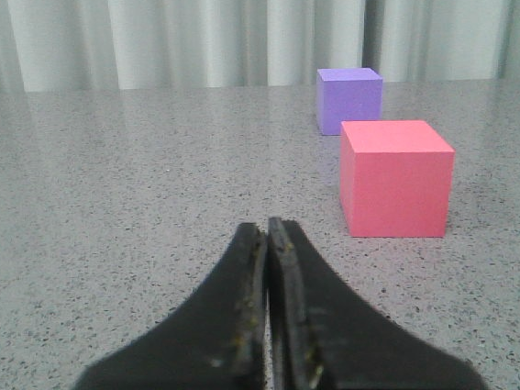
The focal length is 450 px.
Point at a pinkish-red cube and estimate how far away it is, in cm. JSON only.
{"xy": [396, 162], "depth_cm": 27.7}
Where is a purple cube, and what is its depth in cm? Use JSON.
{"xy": [349, 92], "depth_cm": 46.4}
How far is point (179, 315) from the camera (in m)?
0.07
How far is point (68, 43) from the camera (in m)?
0.70
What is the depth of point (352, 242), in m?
0.29
